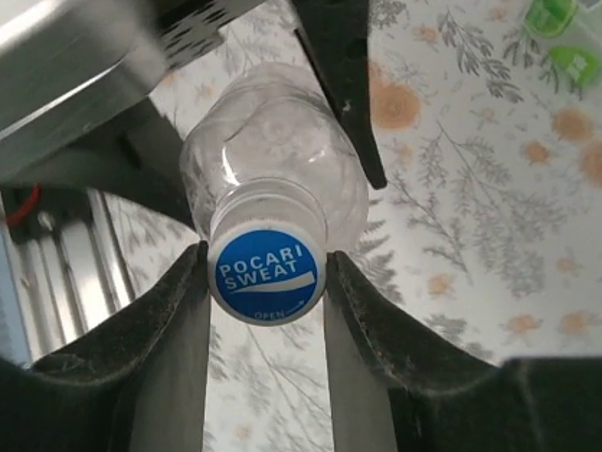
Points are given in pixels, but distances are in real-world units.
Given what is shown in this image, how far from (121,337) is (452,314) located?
367 mm

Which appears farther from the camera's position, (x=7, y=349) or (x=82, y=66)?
(x=7, y=349)

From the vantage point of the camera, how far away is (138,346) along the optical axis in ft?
0.261

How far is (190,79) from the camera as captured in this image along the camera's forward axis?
505mm

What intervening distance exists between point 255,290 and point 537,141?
0.403m

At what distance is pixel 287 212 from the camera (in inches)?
5.46

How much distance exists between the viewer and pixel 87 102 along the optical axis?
0.089 meters

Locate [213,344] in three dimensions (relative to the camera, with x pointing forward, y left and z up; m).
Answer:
(0.084, 0.013, -0.017)

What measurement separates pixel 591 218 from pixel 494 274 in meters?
0.085

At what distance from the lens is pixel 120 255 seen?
0.463 m

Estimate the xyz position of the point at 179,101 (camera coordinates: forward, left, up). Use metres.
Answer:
(0.499, 0.110, 0.112)

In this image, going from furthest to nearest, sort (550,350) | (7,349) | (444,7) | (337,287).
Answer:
(444,7)
(7,349)
(550,350)
(337,287)

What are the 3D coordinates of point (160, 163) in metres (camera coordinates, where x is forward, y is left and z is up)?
(0.192, 0.048, 0.022)

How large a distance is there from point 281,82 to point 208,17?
0.165ft

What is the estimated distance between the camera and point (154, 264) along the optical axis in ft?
1.496

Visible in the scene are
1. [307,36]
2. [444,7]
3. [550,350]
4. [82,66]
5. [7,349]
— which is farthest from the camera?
[444,7]

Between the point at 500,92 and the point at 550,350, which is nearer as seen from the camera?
the point at 550,350

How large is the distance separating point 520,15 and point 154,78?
480 millimetres

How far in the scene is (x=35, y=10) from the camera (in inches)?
2.87

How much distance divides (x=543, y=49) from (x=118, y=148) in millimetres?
415

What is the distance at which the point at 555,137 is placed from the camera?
1.487ft

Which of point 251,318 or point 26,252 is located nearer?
point 251,318

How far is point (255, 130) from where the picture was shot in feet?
0.569
